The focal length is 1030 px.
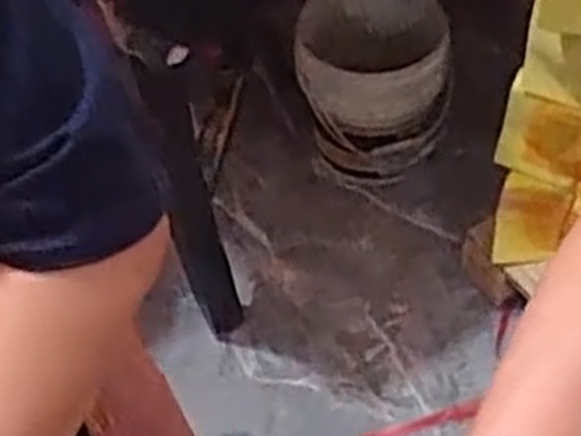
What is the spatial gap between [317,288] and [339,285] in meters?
0.04

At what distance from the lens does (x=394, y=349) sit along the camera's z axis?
1586 mm

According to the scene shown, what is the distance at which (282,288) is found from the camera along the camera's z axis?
164.9cm

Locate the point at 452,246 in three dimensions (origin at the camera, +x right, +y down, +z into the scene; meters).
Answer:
(0.266, 0.047, 1.678)

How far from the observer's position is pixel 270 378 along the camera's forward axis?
157.5 cm

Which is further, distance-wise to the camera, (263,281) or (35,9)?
(263,281)

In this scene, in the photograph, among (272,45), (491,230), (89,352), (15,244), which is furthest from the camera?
(272,45)

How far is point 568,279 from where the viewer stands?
408 mm

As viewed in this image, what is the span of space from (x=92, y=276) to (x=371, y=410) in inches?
44.04

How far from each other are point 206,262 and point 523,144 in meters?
0.51

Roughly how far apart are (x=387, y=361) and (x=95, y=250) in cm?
115.0

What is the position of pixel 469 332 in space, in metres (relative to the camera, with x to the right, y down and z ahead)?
(0.277, 0.177, 1.575)

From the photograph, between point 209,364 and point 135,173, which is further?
point 209,364

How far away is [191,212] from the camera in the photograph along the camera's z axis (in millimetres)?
1540

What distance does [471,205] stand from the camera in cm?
171.5

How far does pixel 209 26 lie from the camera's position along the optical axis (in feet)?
5.31

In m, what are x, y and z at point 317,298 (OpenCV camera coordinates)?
(0.043, 0.128, 1.644)

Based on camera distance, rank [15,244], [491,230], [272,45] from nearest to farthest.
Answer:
[15,244]
[491,230]
[272,45]

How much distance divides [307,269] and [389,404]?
26.0cm

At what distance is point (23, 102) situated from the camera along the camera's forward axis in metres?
0.47

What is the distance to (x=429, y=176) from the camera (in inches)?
68.15

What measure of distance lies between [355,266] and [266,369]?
0.23 m

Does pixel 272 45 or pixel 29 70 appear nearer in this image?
pixel 29 70
